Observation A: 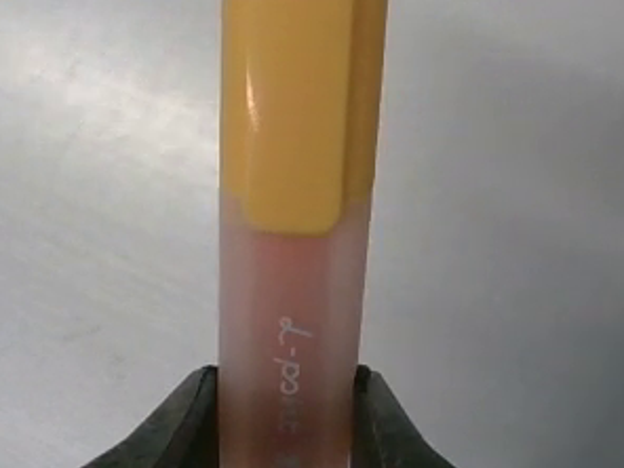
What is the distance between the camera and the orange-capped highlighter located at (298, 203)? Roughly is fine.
Roughly 4 inches.

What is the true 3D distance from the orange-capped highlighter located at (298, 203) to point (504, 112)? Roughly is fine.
That's roughly 6 inches.

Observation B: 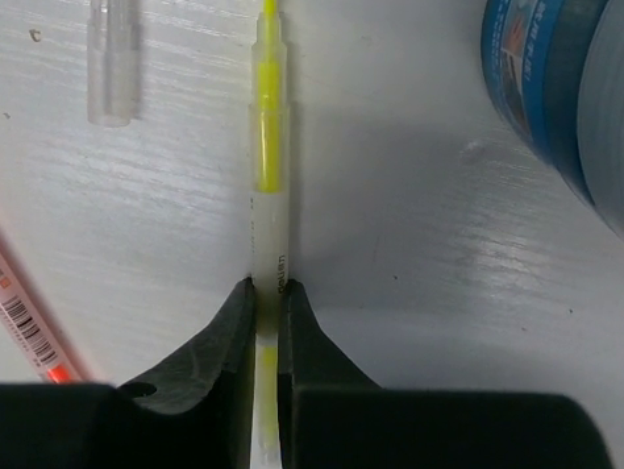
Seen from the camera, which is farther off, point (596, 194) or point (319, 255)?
Point (319, 255) lies farther out.

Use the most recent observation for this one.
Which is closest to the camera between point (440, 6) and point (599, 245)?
Point (440, 6).

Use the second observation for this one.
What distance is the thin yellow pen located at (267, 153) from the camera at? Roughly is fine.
Roughly 5 inches.

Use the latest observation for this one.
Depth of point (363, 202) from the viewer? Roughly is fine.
Depth: 5 inches.

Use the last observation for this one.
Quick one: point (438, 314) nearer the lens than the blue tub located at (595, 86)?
Nope

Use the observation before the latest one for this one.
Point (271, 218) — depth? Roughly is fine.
The camera is 5 inches from point (271, 218).

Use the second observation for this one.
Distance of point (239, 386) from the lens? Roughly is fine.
Estimated at 3 inches.

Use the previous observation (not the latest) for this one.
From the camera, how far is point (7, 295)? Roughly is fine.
Close to 11 inches.

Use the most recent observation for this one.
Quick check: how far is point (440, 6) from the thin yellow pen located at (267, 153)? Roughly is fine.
Roughly 2 inches in a straight line.

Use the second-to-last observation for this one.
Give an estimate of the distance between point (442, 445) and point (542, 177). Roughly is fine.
Straight line: 4 inches.

